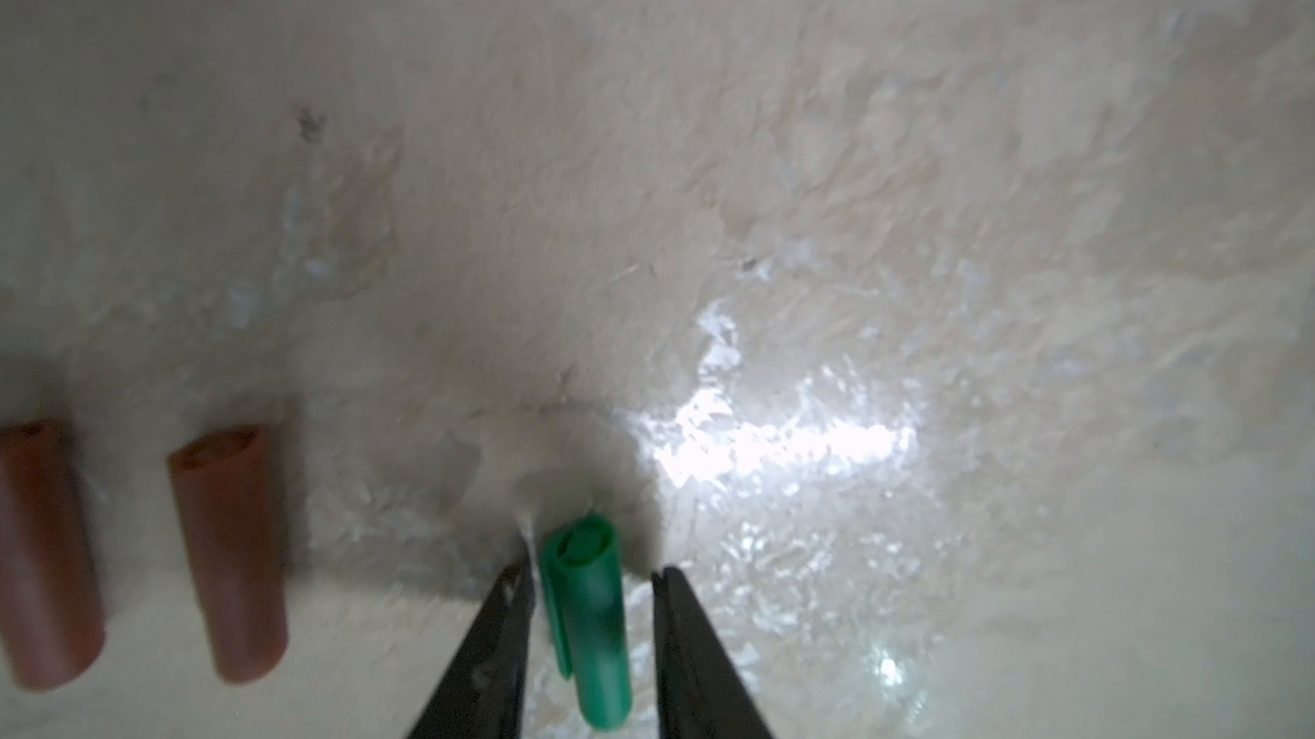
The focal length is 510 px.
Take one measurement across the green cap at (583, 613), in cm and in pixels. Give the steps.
Actual span ≈ 4.0 cm
Opposite edges: (576, 520), (593, 726)
Apparent span = sqrt((593 - 576)^2 + (726 - 520)^2) = 207 px
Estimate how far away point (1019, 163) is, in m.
0.08
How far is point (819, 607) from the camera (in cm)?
10.9
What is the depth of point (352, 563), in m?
0.09
